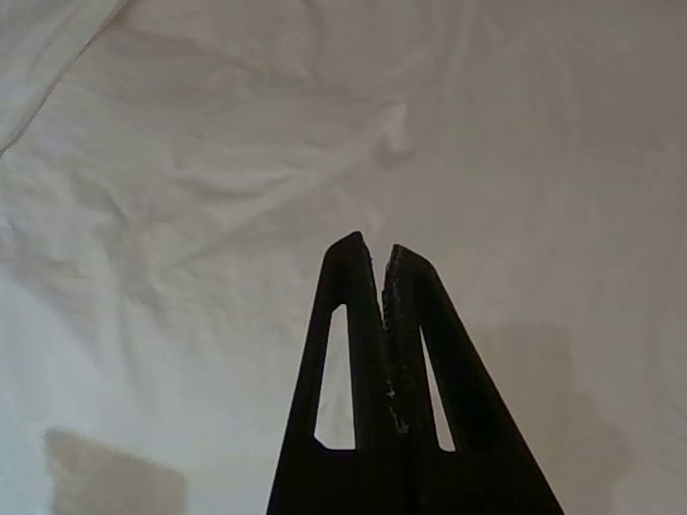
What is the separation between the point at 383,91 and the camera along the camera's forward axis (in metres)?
0.663

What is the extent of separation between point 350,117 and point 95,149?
25.7cm

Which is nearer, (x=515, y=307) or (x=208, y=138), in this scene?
(x=515, y=307)

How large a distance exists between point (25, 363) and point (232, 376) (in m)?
0.184

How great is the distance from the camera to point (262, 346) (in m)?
0.504

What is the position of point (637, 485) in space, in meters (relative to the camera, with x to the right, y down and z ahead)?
(0.208, 0.161, 0.422)

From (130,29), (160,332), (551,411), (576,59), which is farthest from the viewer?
(130,29)

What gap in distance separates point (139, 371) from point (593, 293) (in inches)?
14.75

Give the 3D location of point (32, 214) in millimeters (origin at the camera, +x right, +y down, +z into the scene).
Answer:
(-288, -40, 561)

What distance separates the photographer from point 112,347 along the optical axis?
0.507m

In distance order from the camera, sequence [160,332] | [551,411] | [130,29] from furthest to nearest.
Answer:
[130,29] → [160,332] → [551,411]

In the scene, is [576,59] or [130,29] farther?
[130,29]

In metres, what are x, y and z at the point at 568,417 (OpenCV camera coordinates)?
(0.165, 0.118, 0.442)

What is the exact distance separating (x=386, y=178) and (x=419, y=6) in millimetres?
271

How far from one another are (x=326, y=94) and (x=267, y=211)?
6.50 inches

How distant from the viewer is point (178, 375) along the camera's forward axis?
0.499 metres

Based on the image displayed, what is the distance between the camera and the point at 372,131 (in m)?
0.631

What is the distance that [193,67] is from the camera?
0.682 meters

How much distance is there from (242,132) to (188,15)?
201 millimetres

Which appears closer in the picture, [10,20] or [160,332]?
[160,332]

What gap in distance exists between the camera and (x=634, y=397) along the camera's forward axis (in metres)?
0.448

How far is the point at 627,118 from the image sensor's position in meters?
0.568

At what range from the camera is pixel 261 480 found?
483mm
